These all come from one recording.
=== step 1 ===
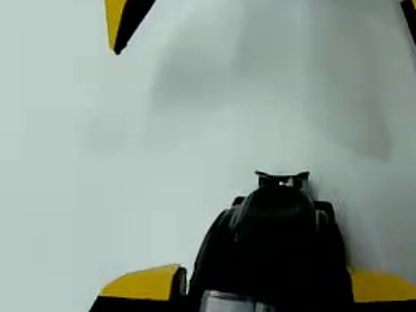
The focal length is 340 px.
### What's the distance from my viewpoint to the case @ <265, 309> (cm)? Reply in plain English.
Approximately 7.8 cm.

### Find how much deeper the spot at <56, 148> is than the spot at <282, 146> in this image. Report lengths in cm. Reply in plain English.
Approximately 3.8 cm.

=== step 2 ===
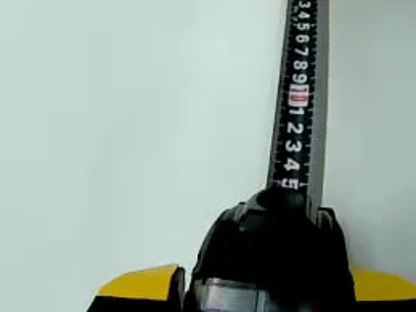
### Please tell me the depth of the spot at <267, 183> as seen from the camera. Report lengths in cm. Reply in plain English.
Estimated at 17.6 cm.

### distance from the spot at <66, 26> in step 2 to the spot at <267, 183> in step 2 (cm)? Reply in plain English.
Estimated: 23.2 cm.

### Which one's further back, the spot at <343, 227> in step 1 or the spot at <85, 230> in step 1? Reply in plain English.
I think the spot at <85, 230> in step 1.

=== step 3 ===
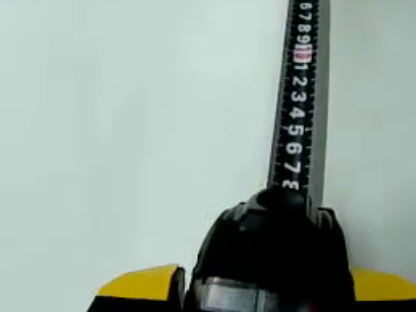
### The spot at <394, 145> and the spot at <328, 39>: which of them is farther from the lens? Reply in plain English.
The spot at <328, 39> is deeper.

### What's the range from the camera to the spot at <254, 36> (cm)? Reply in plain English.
Close to 22.0 cm.

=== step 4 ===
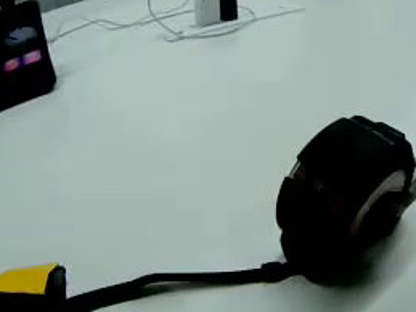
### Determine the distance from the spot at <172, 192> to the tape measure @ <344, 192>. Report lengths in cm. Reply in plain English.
It's about 15.8 cm.

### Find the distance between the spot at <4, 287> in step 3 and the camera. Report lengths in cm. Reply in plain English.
Somewhere near 19.5 cm.

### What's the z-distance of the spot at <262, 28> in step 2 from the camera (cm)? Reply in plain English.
The camera is 22.1 cm from the spot at <262, 28> in step 2.

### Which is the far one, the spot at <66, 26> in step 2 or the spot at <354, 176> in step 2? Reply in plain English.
The spot at <66, 26> in step 2.

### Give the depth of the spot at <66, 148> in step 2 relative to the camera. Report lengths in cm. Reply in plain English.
Looks like 22.2 cm.

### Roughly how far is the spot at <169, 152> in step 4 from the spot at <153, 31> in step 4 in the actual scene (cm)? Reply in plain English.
Close to 38.9 cm.

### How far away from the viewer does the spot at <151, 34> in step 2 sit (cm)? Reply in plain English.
About 24.4 cm from the camera.

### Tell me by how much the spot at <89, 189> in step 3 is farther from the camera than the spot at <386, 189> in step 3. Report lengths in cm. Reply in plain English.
The spot at <89, 189> in step 3 sits 4.6 cm further back.

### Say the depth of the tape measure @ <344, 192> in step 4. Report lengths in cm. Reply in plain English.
The depth is 14.6 cm.

